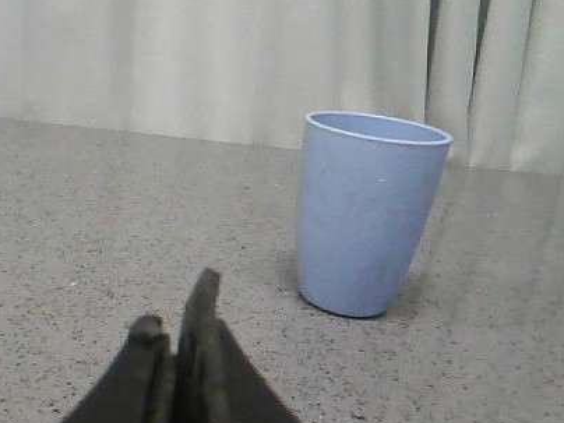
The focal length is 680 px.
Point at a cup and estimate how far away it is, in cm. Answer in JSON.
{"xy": [370, 166], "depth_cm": 34.9}
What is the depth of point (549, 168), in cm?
82.2
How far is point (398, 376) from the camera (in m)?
0.334
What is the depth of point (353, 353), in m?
0.351
